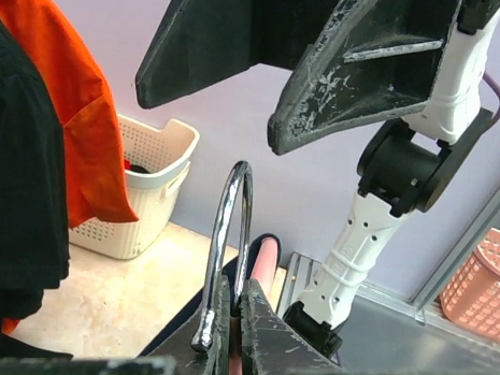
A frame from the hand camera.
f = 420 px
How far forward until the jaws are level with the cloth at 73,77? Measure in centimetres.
approx. 29.8 centimetres
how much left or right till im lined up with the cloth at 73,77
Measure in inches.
6.4 inches to the left
